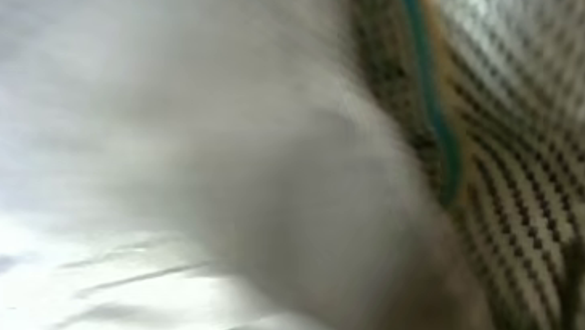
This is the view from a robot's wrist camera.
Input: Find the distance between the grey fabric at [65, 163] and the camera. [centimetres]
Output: Depth: 11.3cm.
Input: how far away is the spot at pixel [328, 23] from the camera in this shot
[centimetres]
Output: Close to 8.0cm.
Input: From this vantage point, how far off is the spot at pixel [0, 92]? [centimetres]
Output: Approximately 11.0cm.
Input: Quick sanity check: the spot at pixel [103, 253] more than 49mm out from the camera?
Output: Yes.
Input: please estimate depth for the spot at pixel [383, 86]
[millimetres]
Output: It's 81mm away.
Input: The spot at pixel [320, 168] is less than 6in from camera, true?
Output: Yes.
